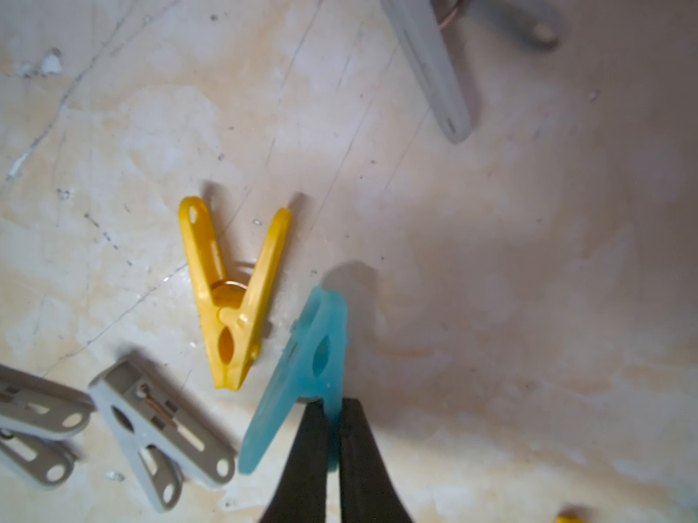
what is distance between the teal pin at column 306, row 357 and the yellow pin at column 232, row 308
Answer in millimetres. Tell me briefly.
Approximately 25mm.

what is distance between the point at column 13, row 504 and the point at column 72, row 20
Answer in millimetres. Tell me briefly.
Approximately 185mm.

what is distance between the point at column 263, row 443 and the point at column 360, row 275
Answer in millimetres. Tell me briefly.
Approximately 57mm.

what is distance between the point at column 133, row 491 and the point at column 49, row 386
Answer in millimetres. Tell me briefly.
Approximately 53mm.

